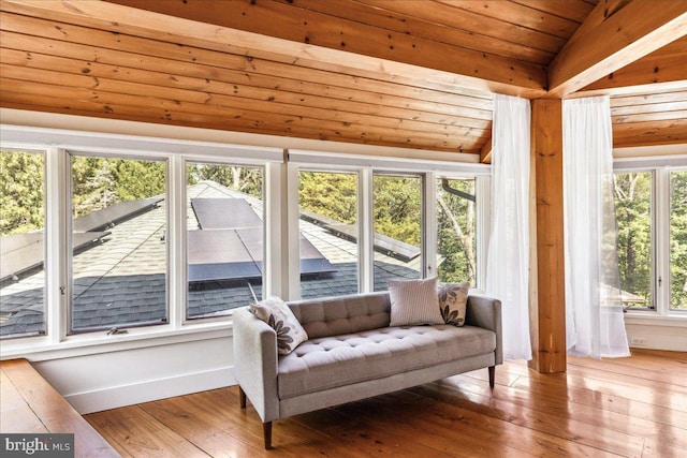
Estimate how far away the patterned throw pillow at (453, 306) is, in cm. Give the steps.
Edge pixels: (454, 282), (454, 325)
Actual size ≈ 36.0 cm
Size in pixels = 325 − 282 = 43 px
Focal length ≈ 430 px
Distance from the camera = focal length × actual size / size in pixels = 430 × 36.0 / 43 = 360.0 cm
